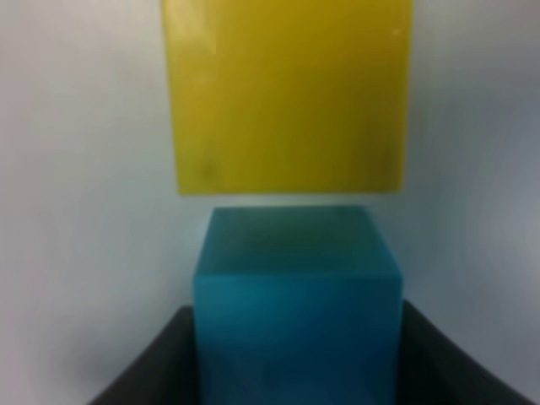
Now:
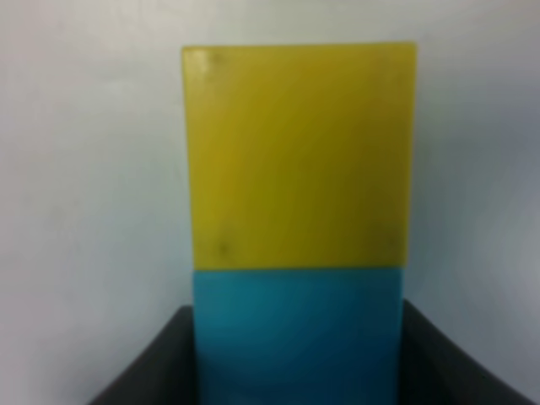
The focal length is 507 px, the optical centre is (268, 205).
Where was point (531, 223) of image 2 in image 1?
[524, 120]
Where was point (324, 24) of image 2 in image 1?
out of view
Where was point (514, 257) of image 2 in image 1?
[506, 158]
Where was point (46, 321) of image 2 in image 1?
[20, 238]
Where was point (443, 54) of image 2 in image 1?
out of view
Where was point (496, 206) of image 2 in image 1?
[487, 103]
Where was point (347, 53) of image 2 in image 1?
out of view
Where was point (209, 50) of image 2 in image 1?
out of view
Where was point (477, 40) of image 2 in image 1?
out of view
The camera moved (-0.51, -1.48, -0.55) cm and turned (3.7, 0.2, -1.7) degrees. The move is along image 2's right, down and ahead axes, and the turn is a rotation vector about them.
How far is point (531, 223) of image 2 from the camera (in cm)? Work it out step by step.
Same point in image 1: (524, 120)
Lens distortion: small
Corrected for the turn = (524, 120) rotated by (-3.7, -0.2, 1.7) degrees = (522, 161)
Parallax in y = 161 - 223 = -62 px
Pixels from centre = 161 - 205 = -44 px
Depth = (focal length · move down - pixels from centre · move ahead) / parallax = (507 · (-1.48) - (-44) · (-0.55)) / (-62) = (-750.36 - 24.2) / (-62) = -774.56 / (-62) = 12.5 cm
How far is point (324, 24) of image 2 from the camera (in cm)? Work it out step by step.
Same point in image 1: out of view, so can't triangulate
Depth ≈ 11.5 cm
